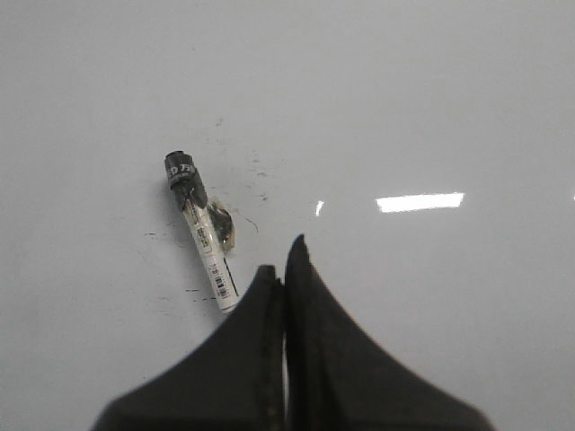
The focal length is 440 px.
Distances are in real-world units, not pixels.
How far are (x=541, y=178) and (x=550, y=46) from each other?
0.102 m

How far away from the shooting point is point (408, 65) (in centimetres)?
33.5

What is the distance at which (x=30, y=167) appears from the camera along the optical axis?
0.324 m

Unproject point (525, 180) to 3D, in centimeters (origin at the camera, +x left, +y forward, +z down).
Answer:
(-17.4, 32.6, -1.1)

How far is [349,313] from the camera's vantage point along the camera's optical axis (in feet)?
1.029

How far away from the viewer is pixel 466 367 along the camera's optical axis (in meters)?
0.309

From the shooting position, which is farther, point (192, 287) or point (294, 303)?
point (192, 287)

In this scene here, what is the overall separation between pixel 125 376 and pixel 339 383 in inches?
11.30

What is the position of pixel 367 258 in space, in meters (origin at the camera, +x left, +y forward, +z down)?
(-0.058, 0.319, 0.045)

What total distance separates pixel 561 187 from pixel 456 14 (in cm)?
15.1

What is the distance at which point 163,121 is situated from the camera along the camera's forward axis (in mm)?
329

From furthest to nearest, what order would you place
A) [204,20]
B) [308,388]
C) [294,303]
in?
[204,20], [294,303], [308,388]

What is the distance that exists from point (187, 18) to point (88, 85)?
3.54 inches

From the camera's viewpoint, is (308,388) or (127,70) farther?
(127,70)

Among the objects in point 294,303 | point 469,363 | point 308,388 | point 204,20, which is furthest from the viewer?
point 204,20

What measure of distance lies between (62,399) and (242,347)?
29.2cm

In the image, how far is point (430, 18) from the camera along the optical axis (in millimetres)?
339

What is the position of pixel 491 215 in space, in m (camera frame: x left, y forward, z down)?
(-0.148, 0.323, 0.015)

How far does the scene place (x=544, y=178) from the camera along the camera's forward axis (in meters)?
0.326

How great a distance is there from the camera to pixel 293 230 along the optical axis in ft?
1.055

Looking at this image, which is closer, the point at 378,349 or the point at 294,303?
the point at 378,349

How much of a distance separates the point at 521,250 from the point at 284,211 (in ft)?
0.568

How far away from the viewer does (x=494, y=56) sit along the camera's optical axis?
336mm
